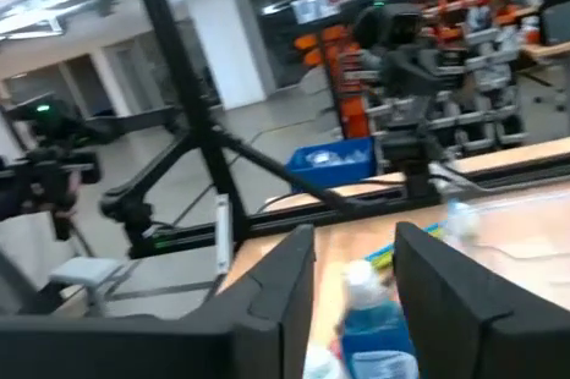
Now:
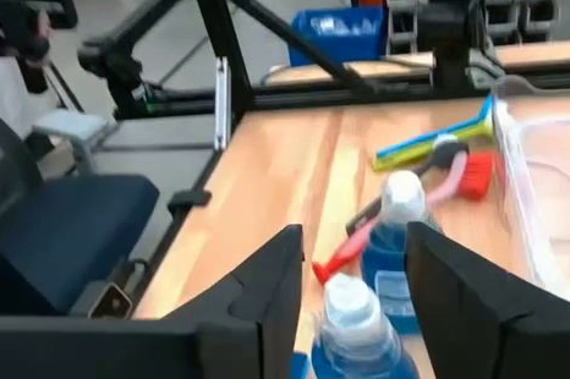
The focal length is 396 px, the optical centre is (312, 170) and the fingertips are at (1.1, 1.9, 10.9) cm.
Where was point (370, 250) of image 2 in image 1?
[347, 336]
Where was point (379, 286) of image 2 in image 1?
[358, 370]
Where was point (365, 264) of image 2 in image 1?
[344, 350]
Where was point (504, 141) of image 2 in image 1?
[458, 234]
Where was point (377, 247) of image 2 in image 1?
[352, 331]
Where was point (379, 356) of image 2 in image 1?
out of view
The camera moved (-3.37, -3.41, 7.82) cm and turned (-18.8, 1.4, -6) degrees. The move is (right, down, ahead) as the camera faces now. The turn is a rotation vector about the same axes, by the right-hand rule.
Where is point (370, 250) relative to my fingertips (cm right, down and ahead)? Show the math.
Same point in image 1: (347, 336)
Lens distortion: small
With the camera's turn undone = (347, 336) rotated by (18.8, -1.4, 6) degrees = (325, 199)
Disparity in y = 199 - 250 = -51 px
Pixels from centre = 199 - 170 = 29 px
Depth = (focal length × move down - pixels from centre × move ahead) / disparity = (396 × (-3.41) - 29 × 7.82) / (-51) = (-1350.36 - 226.78) / (-51) = -1577.14 / (-51) = 30.9 cm
Right of the camera = (x - centre x) × depth / focal length = (370 - 312) × 30.9 / 396 = 4.5 cm
Down from the camera = (y - centre y) × depth / focal length = (250 - 170) × 30.9 / 396 = 6.2 cm
Offset = (right, down, depth) - fingertips = (4.5, 6.2, 30.9) - (1.1, 1.9, 10.9) = (3.4, 4.3, 20.0) cm
Would closing now pinch that exact spot? no
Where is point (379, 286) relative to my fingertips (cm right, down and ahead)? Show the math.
Same point in image 1: (358, 370)
Lens distortion: small
With the camera's turn undone = (358, 370) rotated by (18.8, -1.4, 6) degrees = (331, 228)
Disparity in y = 228 - 286 = -58 px
Pixels from centre = 228 - 170 = 58 px
Depth = (focal length × move down - pixels from centre × move ahead) / disparity = (396 × (-3.41) - 58 × 7.82) / (-58) = (-1350.36 - 453.56) / (-58) = -1803.92 / (-58) = 31.1 cm
Right of the camera = (x - centre x) × depth / focal length = (379 - 312) × 31.1 / 396 = 5.3 cm
Down from the camera = (y - centre y) × depth / focal length = (286 - 170) × 31.1 / 396 = 9.1 cm
Offset = (right, down, depth) - fingertips = (5.3, 9.1, 31.1) - (1.1, 1.9, 10.9) = (4.2, 7.2, 20.2) cm
Would closing now pinch that exact spot? no
